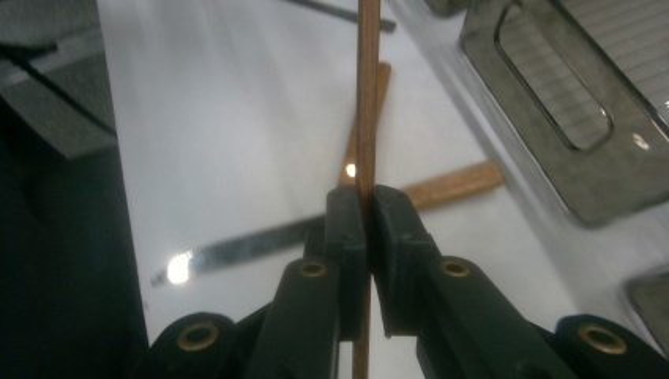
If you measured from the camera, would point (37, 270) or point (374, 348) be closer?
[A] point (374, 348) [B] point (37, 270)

A

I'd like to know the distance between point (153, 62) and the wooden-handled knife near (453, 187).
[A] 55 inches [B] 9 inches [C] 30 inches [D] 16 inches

B

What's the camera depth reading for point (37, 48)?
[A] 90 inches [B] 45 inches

B

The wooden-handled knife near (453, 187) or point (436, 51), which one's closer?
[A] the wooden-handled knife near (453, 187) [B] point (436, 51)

A

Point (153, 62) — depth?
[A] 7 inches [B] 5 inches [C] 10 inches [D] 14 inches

C

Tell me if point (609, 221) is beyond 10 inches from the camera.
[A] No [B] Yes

A

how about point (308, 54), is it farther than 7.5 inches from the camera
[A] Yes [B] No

A

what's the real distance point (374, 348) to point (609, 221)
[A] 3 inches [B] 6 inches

B

